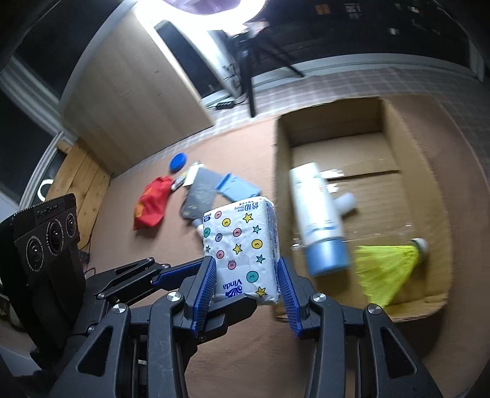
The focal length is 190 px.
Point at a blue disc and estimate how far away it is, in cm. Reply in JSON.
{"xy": [178, 161], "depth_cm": 42.0}
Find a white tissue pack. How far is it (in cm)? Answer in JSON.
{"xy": [242, 245], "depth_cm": 12.0}
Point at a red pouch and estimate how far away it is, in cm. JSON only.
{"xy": [153, 205], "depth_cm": 35.2}
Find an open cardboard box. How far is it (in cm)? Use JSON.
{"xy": [283, 147], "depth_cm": 24.3}
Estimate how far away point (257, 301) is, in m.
0.11
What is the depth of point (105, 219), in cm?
56.9
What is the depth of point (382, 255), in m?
0.13
